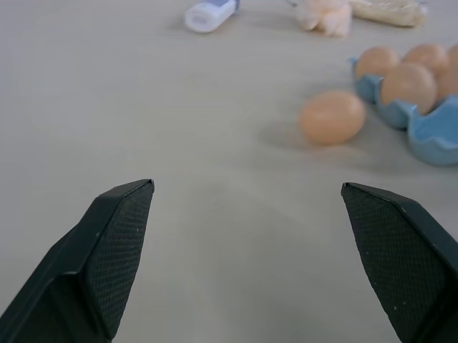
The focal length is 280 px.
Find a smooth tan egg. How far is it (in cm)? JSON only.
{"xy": [409, 83], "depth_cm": 22.4}
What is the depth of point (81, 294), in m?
0.058
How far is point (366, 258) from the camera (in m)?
0.086
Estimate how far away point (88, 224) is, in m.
0.066
